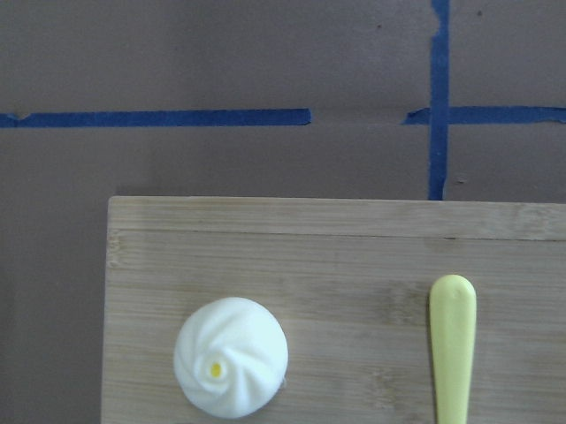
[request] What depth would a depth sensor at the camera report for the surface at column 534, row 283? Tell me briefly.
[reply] About 20.3 cm.
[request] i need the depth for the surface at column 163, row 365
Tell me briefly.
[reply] I'd estimate 23.1 cm.
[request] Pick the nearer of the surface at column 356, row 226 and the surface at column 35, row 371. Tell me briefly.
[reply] The surface at column 356, row 226 is nearer the lens.
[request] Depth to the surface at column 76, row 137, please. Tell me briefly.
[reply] It's roughly 26.2 cm from the lens.
